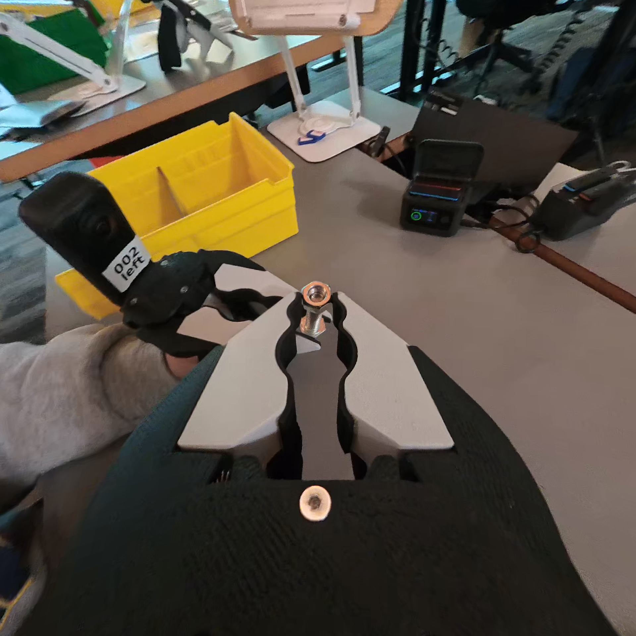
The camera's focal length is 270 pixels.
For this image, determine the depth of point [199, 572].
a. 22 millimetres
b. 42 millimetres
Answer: b
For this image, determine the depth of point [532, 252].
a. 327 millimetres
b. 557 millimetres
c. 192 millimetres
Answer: a
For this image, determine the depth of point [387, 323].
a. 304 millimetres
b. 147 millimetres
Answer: a
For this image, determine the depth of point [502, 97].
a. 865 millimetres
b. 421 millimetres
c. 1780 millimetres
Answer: c
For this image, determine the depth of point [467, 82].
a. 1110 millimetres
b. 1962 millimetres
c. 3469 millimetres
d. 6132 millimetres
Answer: b
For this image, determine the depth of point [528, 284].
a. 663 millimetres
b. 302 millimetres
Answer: b
